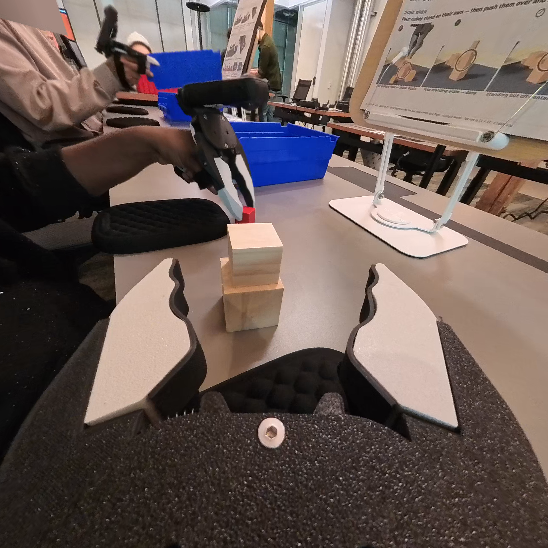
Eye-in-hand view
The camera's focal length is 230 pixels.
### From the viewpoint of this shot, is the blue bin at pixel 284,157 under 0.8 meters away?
Yes

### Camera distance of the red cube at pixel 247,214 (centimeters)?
36.0 centimeters

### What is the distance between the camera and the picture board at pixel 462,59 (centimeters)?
29.6 centimeters

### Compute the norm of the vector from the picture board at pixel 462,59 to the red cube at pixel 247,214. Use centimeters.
34.4 centimeters

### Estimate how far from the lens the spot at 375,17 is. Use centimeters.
427.5 centimeters

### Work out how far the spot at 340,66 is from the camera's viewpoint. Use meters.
4.994 meters

